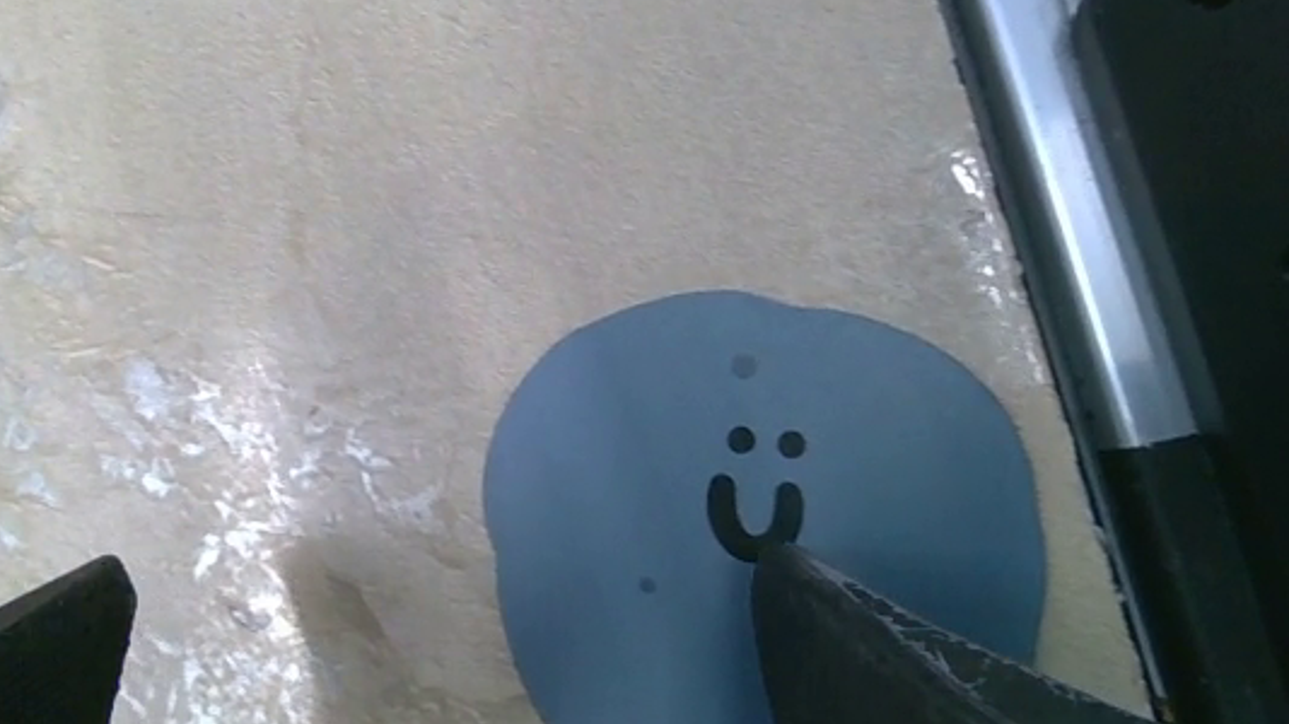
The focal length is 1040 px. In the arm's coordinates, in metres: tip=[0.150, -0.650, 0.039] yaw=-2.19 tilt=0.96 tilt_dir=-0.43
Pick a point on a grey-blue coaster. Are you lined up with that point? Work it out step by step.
Grey-blue coaster: pixel (648, 580)
Where the gripper would land if lowered vertically: (486, 563)
Gap right in the picture: about 0.025 m
Gap up in the picture: about -0.003 m
Picture right, in the arm's axes = (cos(yaw), sin(yaw)) = (cos(-2.19), sin(-2.19)) = (-0.580, -0.814)
Picture up, in the arm's axes = (-sin(yaw), cos(yaw)) = (0.814, -0.580)
Move = gap right * picture right + gap up * picture up = 0.025 * (-0.580, -0.814) + (-0.003) * (0.814, -0.580) = (-0.017, -0.019) m
New position = tip + move = (0.150, -0.650) + (-0.017, -0.019) = (0.133, -0.669) m
Distance to move = sqrt((-0.017)^2 + (-0.019)^2) = 0.025 m
Lined up (within 0.02 m)? 0.025 >= 0.02, so no
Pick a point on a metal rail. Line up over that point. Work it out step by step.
Metal rail: pixel (1034, 121)
Where the gripper would land if lowered vertically: (486, 563)
Gap right in the picture: about 0.084 m
Gap up in the picture: about 0.066 m
Picture right, in the arm's axes = (cos(yaw), sin(yaw)) = (cos(-2.19), sin(-2.19)) = (-0.580, -0.814)
Picture up, in the arm's axes = (-sin(yaw), cos(yaw)) = (0.814, -0.580)
Move = gap right * picture right + gap up * picture up = 0.084 * (-0.580, -0.814) + 0.066 * (0.814, -0.580) = (0.005, -0.107) m
New position = tip + move = (0.150, -0.650) + (0.005, -0.107) = (0.155, -0.757) m
Distance to move = sqrt(0.005^2 + (-0.107)^2) = 0.107 m
Lined up before the move (within 0.02 m)? 0.107 >= 0.02, so no
